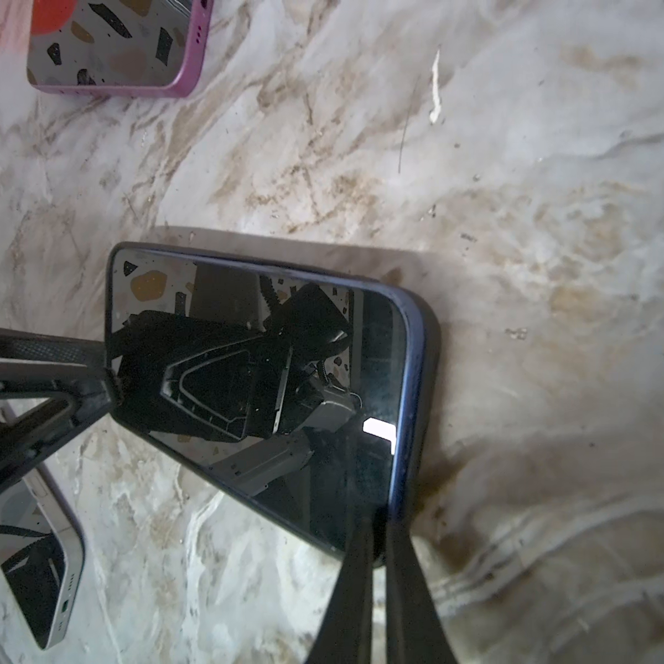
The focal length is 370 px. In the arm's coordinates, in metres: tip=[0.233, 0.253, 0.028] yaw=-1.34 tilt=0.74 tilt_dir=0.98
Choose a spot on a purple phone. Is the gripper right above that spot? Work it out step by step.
Purple phone: at (124, 47)
Spot straight below the gripper: (403, 520)
Gap right in the picture ≈ -0.132 m
Gap up in the picture ≈ 0.174 m
Picture right, in the arm's axes = (cos(yaw), sin(yaw)) = (cos(-1.34), sin(-1.34)) = (0.229, -0.973)
Picture up, in the arm's axes = (-sin(yaw), cos(yaw)) = (0.973, 0.229)
Move = gap right · picture right + gap up · picture up = -0.132 · (0.229, -0.973) + 0.174 · (0.973, 0.229) = (0.139, 0.168) m
Goal = tip + move = (0.233, 0.253) + (0.139, 0.168) = (0.372, 0.421) m
Length of the move = √(0.139² + 0.168²) = 0.218 m
Lined up (within 0.02 m)? 0.218 ≥ 0.02, so no
